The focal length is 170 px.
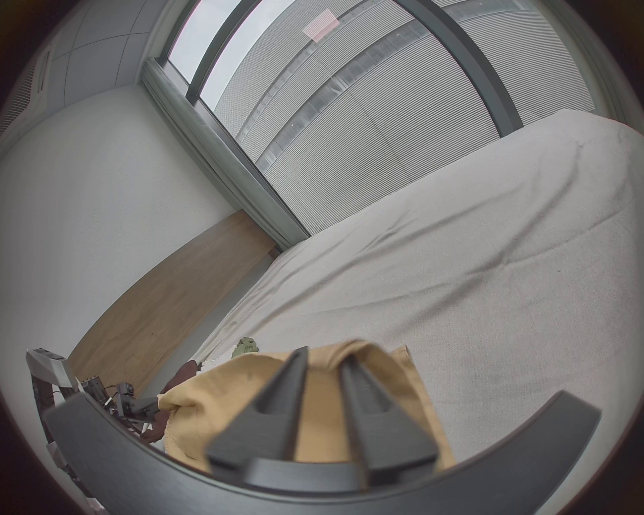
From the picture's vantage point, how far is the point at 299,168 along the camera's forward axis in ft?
3.301

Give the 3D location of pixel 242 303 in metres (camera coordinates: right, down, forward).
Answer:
(-0.410, 0.238, 0.849)

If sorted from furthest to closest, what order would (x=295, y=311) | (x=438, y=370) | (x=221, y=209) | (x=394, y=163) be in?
(x=221, y=209) > (x=394, y=163) > (x=295, y=311) > (x=438, y=370)

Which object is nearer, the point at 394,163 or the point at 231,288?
the point at 394,163

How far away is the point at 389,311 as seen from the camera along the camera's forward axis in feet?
0.771

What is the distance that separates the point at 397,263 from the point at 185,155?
1670 mm

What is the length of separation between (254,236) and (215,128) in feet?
2.897

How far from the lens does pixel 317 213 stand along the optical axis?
1.135 meters

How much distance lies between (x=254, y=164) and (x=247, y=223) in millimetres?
441

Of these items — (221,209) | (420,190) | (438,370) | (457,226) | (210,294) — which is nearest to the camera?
(438,370)

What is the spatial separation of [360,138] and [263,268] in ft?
3.385

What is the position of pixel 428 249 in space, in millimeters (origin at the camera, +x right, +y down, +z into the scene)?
(190, -15, 278)

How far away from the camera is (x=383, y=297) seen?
10.50 inches

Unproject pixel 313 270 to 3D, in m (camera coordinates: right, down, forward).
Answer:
(-0.024, 0.039, 0.587)

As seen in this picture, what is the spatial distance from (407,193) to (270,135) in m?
0.912

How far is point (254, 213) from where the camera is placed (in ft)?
3.875

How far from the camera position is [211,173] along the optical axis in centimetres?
110.3

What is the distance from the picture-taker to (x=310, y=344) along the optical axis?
0.958 ft

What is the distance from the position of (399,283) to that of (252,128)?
1.296 metres

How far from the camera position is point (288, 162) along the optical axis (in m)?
1.009

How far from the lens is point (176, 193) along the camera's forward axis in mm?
953

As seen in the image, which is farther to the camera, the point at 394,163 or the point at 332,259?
the point at 394,163

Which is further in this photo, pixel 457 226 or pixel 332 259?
pixel 332 259
